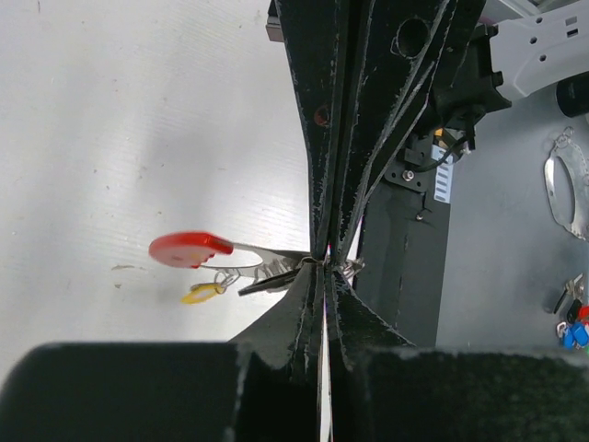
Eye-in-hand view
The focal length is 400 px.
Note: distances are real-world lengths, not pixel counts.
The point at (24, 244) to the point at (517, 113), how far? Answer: 0.648 m.
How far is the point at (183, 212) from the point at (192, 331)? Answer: 0.111 m.
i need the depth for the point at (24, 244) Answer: 0.334 m.
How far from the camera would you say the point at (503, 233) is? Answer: 0.559 m.
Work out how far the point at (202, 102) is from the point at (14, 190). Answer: 0.173 m.
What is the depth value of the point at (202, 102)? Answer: 0.401 m.
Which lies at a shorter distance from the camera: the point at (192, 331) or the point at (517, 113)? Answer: The point at (192, 331).
